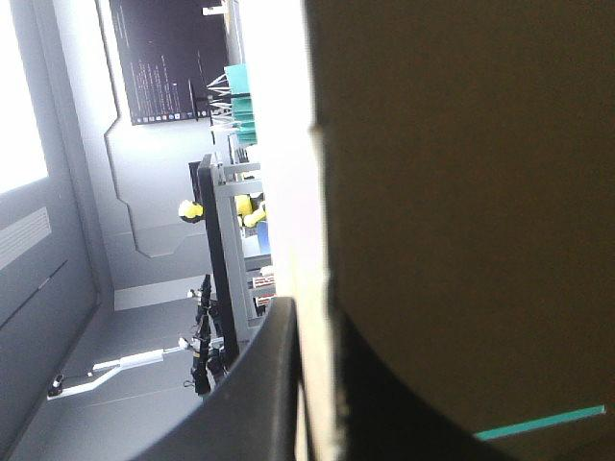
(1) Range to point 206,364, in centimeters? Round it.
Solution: 207 centimeters
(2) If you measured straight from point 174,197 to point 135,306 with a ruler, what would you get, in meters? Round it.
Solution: 1.19 meters
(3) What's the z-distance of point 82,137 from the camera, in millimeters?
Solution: 4427 millimeters
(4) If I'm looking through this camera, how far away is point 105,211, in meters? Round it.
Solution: 4.64 meters
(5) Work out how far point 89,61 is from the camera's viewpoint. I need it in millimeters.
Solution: 4239 millimeters
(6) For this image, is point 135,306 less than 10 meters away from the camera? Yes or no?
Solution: Yes
